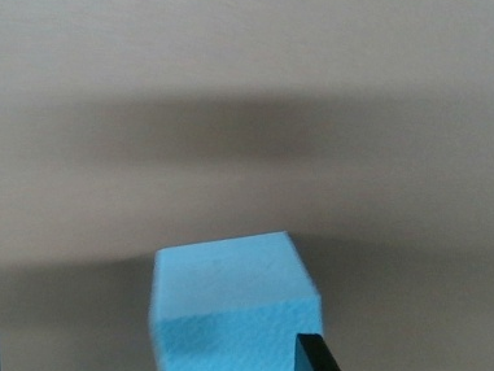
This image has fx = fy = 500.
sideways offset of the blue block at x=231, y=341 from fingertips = right by 3 cm
